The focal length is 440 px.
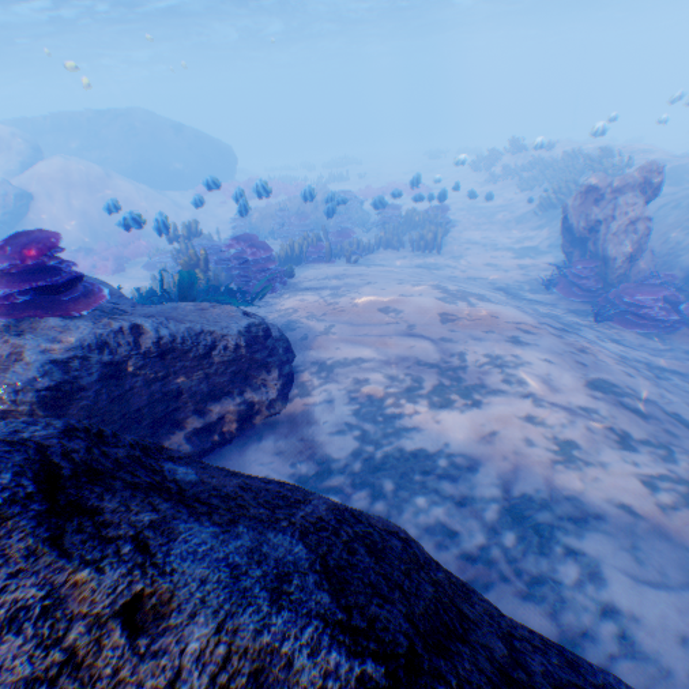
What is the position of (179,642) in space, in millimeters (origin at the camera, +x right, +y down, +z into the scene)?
(-392, 694, 1038)

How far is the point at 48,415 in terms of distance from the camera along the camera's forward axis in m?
2.98

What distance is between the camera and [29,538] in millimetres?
1083

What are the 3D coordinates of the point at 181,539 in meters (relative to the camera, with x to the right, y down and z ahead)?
(-0.48, 0.57, 1.29)

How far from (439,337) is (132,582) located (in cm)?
540

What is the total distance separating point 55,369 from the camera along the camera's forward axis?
10.2ft

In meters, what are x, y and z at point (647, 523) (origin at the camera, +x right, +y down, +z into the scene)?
(2.28, 1.34, 3.60)

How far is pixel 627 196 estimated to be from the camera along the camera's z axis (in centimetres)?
962

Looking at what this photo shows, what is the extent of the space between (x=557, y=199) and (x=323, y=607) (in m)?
17.8

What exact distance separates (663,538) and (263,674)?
141 inches

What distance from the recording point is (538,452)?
4170 mm

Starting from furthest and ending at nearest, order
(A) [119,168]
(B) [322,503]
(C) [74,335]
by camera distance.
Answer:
(A) [119,168], (C) [74,335], (B) [322,503]

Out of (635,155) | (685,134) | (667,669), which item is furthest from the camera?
(685,134)

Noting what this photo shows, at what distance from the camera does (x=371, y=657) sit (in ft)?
3.66

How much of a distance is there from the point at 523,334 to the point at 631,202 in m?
5.59

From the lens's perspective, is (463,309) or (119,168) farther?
(119,168)

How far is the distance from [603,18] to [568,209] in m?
65.4

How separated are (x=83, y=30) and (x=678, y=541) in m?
44.6

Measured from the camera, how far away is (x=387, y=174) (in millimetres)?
33280

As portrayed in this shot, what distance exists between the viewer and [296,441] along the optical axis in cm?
452

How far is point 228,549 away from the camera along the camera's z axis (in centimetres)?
132

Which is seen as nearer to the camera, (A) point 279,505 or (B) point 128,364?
(A) point 279,505

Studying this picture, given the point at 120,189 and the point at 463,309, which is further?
the point at 120,189
